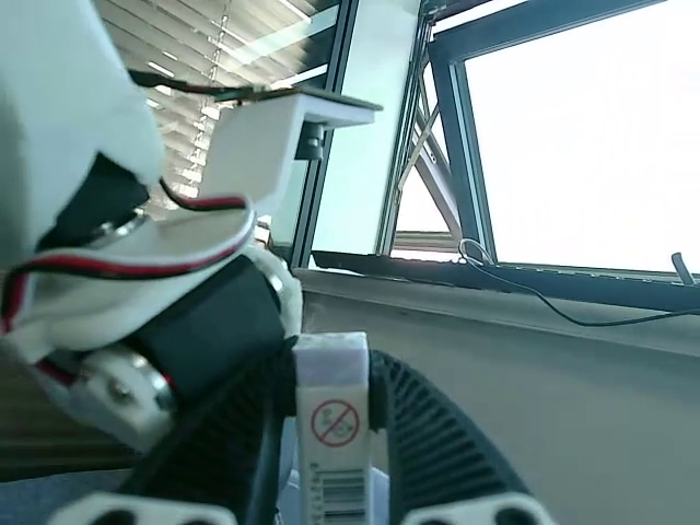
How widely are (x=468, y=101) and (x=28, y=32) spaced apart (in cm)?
95.8

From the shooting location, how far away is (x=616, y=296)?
15.22 inches

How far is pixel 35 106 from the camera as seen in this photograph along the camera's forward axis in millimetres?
74

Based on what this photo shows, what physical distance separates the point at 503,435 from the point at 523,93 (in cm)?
61.3

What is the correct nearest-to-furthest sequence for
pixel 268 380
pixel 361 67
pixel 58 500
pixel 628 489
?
pixel 268 380 → pixel 628 489 → pixel 58 500 → pixel 361 67

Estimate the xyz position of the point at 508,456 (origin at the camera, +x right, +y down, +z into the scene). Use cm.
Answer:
(13.4, 17.8, 45.7)

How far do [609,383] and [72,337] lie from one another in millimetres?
409

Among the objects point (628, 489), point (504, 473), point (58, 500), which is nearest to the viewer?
point (504, 473)

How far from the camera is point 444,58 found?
2.953ft

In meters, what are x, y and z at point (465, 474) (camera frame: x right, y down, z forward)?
(0.018, 0.036, 0.085)

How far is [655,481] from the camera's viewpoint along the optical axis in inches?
14.49

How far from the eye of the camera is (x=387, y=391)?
10.7cm

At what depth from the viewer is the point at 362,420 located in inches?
4.46

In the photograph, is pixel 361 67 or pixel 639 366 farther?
pixel 361 67

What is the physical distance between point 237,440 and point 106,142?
58 mm

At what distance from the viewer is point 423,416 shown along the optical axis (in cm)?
9.9

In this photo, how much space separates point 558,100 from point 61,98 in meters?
0.854

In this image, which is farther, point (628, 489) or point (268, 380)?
point (628, 489)

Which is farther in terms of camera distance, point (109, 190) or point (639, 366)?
point (639, 366)

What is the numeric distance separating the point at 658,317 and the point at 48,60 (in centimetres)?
38.0

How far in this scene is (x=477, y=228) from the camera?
3.243 feet

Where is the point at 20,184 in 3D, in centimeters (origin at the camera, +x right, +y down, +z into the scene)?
(-5.5, -1.3, 7.9)

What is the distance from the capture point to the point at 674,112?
688 mm
